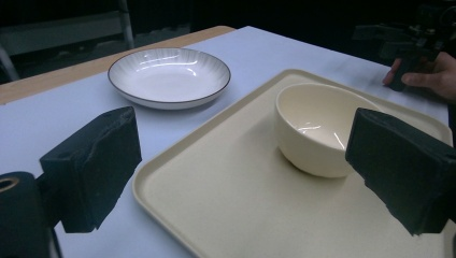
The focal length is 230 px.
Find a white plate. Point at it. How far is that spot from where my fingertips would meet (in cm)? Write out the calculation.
Where the fingertips would meet: at (238, 118), depth ≈ 10.8 cm
White plate: at (169, 75), depth ≈ 40.4 cm
Ahead = object depth - fingertip depth = 40.4 - 10.8 = 29.6 cm
Right of the fingertips ≈ -10.6 cm
Down from the fingertips ≈ -8.8 cm
Total distance = √(ahead² + right² + down²) = √(29.6² + (-10.6)² + (-8.8)²) = 32.6 cm
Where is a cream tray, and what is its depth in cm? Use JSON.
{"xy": [215, 204], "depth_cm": 21.8}
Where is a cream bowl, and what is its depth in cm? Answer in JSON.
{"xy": [316, 126], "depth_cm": 31.1}
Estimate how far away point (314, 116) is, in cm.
30.6
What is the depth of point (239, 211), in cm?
21.5
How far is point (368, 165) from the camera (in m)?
0.083
